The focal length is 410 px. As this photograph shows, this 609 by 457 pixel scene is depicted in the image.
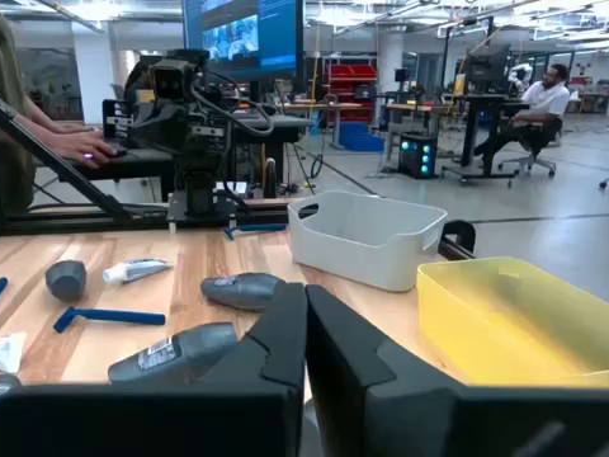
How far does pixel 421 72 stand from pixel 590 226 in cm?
287.0

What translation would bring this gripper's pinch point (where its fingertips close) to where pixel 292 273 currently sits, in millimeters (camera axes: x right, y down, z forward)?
(-18, 43, 465)

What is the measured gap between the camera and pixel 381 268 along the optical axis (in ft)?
1.70

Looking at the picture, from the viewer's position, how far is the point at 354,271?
1.775ft

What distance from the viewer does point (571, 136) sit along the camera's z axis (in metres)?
5.84

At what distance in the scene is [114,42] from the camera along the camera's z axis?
480.8 cm

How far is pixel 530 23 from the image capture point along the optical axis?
17.405 ft

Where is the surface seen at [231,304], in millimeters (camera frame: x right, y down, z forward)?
(-85, 87, 470)

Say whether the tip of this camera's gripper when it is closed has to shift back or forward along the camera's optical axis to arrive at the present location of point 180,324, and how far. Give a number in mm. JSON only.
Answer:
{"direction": "forward", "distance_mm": 331}

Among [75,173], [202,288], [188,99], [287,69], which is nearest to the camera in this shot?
[202,288]

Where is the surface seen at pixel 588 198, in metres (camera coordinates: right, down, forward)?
(2.945, -0.310, 4.579)

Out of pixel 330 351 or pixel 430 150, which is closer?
pixel 330 351

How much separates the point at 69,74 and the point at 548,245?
5.33 m

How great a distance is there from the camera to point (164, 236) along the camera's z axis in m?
0.69

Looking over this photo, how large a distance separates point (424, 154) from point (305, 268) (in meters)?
4.66

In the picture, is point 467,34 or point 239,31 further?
point 467,34

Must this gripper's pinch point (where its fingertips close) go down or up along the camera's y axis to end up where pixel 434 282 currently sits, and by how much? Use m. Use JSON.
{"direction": "down", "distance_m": 0.034}

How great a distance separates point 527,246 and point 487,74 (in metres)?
2.09

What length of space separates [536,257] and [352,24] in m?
3.78

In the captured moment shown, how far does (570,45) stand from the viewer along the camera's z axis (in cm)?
541.9

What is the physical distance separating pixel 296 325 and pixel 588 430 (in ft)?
0.16

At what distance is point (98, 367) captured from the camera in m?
0.36

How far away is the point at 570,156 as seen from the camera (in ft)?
19.10

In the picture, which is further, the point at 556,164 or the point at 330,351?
the point at 556,164

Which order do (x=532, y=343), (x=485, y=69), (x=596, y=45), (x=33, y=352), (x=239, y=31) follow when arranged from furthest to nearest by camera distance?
(x=596, y=45)
(x=485, y=69)
(x=239, y=31)
(x=532, y=343)
(x=33, y=352)

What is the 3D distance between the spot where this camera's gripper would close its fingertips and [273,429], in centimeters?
7.4

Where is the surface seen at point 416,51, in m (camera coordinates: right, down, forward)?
(1.440, -2.293, 5.505)
